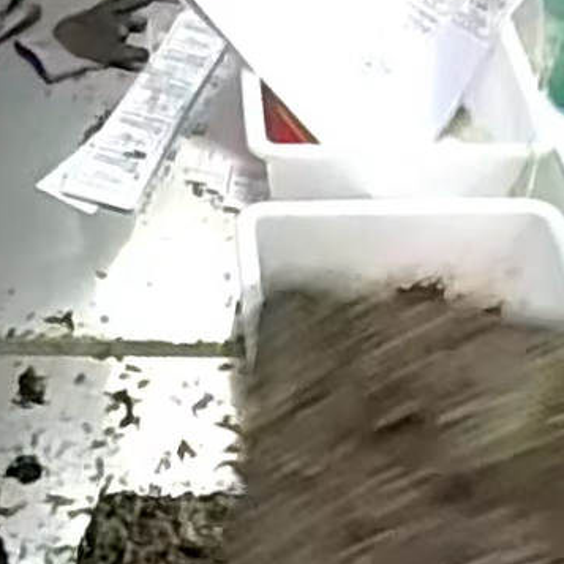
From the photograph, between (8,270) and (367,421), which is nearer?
(367,421)

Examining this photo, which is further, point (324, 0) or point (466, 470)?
point (324, 0)

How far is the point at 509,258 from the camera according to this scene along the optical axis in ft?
3.225

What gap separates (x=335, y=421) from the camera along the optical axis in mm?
362

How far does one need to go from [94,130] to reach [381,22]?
32.2 cm

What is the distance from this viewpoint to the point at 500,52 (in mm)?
1143

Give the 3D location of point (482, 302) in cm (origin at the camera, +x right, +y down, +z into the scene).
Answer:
(17.7, 1.8, 102.0)

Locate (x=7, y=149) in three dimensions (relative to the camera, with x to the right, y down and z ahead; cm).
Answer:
(-27.6, -13.3, 113.5)

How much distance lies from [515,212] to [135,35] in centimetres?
53.6

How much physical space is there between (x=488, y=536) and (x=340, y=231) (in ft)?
2.037

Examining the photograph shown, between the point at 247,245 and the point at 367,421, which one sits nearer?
the point at 367,421

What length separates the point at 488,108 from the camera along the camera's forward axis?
1.149m

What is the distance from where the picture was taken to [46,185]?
1100 mm

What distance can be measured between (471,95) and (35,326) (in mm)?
501

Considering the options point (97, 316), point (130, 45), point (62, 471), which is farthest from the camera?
point (130, 45)

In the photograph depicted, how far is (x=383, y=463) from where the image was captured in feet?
1.185

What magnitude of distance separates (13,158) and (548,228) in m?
0.526

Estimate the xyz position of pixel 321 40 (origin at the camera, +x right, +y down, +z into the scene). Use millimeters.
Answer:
(42, -255, 1200)

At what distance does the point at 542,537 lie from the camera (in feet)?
1.190

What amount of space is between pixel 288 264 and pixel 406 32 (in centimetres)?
35.7

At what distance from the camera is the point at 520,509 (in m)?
0.365

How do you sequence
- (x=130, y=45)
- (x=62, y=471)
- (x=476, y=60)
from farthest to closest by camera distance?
(x=130, y=45) > (x=476, y=60) > (x=62, y=471)

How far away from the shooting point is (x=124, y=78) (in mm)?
1248
